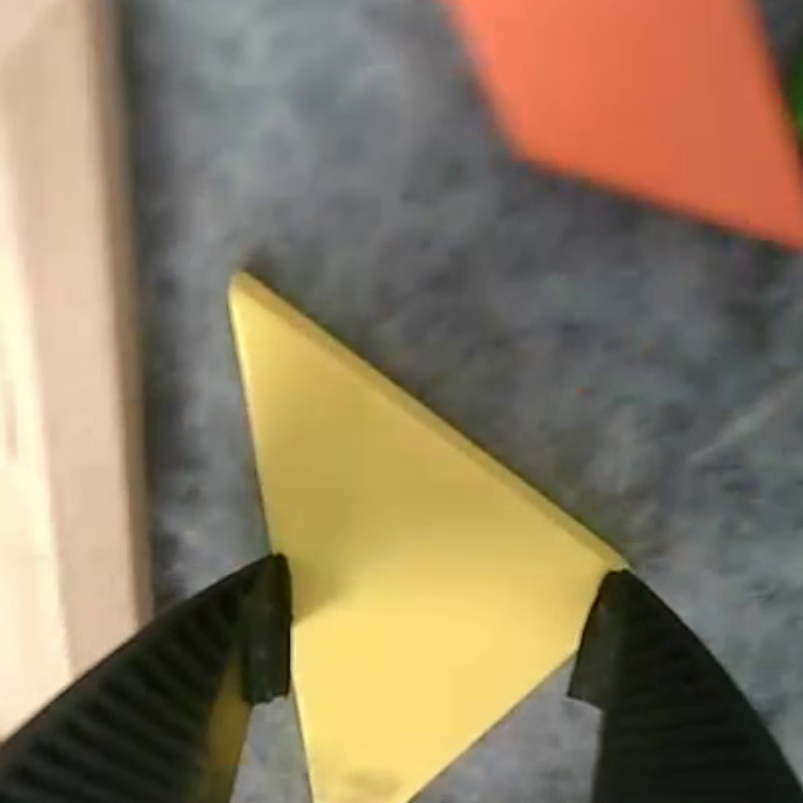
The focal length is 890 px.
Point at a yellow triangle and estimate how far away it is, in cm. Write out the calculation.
Pixel: (444, 585)
Endpoints: (292, 568), (572, 520)
Span in the image = √((572 - 292)² + (568 - 520)²) = 284 px
Physical span ≈ 3.7 cm
Distance from the camera = focal length × physical span / span in the image = 890 × 3.7 / 284 = 11.6 cm
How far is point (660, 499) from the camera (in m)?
0.119
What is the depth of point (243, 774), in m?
0.144
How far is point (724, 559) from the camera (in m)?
0.122
